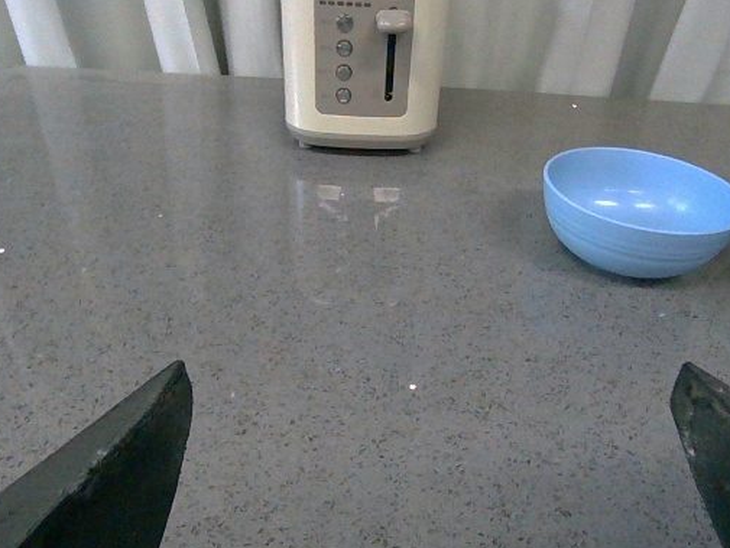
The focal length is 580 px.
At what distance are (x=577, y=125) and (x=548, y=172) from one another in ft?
0.980

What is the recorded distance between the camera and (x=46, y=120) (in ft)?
2.106

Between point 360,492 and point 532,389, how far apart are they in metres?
0.117

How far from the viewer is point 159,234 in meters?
0.444

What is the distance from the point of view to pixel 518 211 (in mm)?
492

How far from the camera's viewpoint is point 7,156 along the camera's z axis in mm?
557

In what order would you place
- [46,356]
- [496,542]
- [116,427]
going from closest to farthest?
[116,427], [496,542], [46,356]

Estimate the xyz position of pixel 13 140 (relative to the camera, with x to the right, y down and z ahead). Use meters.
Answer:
(-0.360, -0.136, 0.588)

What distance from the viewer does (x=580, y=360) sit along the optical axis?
34.2 cm

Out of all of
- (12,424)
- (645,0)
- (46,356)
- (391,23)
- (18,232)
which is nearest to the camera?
(12,424)

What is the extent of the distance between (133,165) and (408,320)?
13.13 inches

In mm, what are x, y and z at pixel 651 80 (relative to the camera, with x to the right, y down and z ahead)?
(391, -265, 773)

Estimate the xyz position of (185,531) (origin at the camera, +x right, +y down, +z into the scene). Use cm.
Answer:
(-7.6, 10.9, 24.6)

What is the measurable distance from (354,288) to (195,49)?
54.7 centimetres

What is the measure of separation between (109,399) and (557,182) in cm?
34.9

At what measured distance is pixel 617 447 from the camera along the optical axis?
289 mm

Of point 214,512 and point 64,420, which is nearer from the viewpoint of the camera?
point 214,512

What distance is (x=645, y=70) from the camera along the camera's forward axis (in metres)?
0.773

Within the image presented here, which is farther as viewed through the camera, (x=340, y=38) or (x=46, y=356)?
(x=340, y=38)

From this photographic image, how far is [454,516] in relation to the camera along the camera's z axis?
0.255 metres

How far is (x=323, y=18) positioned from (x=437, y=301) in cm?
28.4

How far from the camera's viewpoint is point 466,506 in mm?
260

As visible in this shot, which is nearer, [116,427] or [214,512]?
[116,427]
